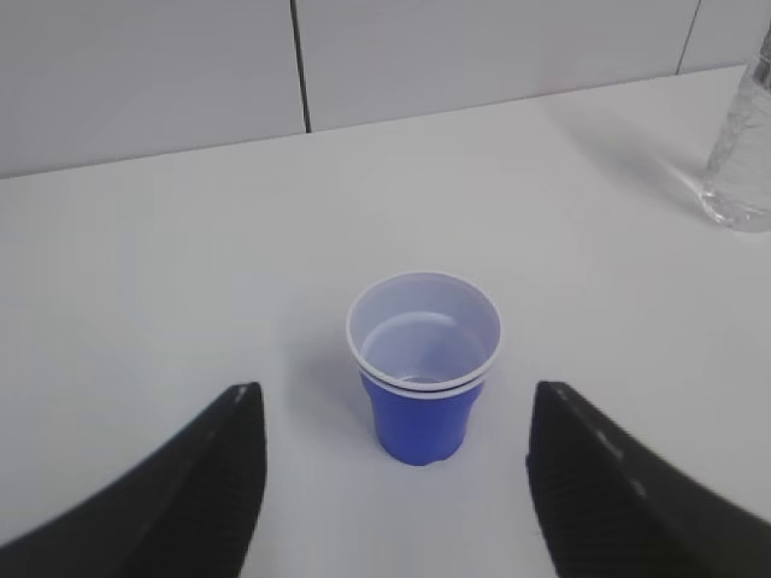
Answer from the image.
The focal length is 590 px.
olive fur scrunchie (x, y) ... not visible
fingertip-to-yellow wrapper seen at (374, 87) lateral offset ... yellow wrapper not visible
